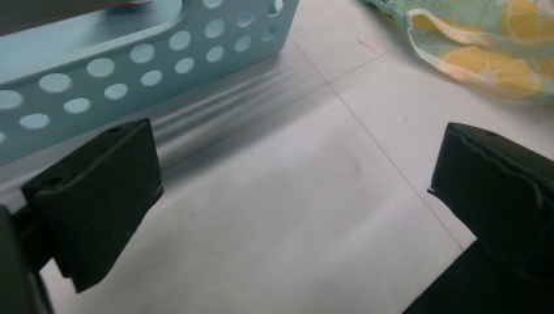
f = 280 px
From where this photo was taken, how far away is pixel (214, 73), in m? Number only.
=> 0.145
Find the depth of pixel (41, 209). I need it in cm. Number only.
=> 5.1
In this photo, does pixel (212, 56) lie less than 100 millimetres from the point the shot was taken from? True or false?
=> false
